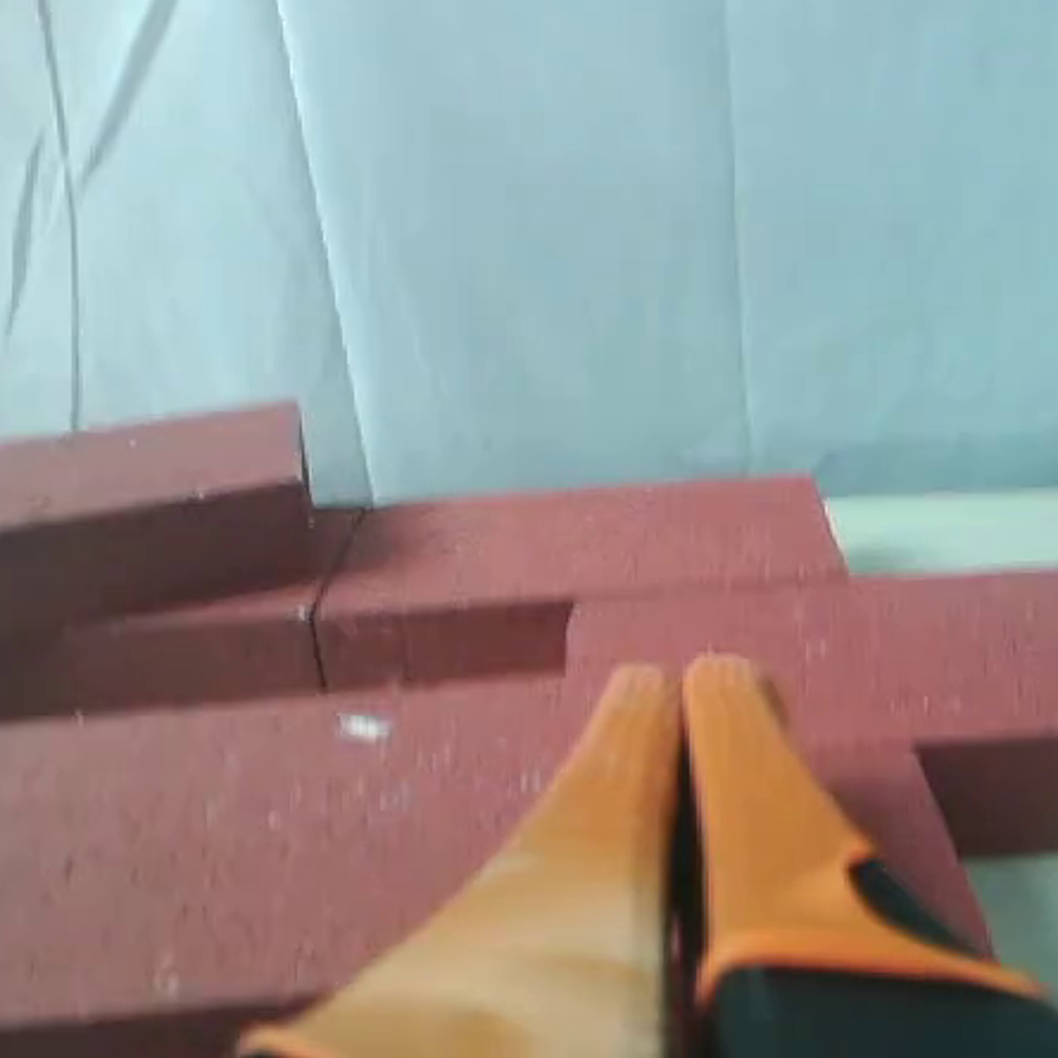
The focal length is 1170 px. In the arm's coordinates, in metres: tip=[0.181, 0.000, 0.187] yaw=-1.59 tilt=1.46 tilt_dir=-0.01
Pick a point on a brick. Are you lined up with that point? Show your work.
Brick: pixel (455, 588)
Where the gripper would land if it went straight down: below the image
Gap right in the image ≈ -0.117 m
Gap up in the image ≈ 0.353 m
Image right, in the arm's axes = (cos(yaw), sin(yaw)) = (cos(-1.59), sin(-1.59)) = (-0.019, -1.000)
Image up, in the arm's axes = (-sin(yaw), cos(yaw)) = (1.000, -0.019)
Move = gap right · image right + gap up · image up = -0.117 · (-0.019, -1.000) + 0.353 · (1.000, -0.019) = (0.355, 0.110) m
Target = tip + move = (0.181, 0.000) + (0.355, 0.110) = (0.536, 0.110) m
Distance to move = √(0.355² + 0.110²) = 0.372 m
Lined up (within 0.02 m)? 0.372 ≥ 0.02, so no
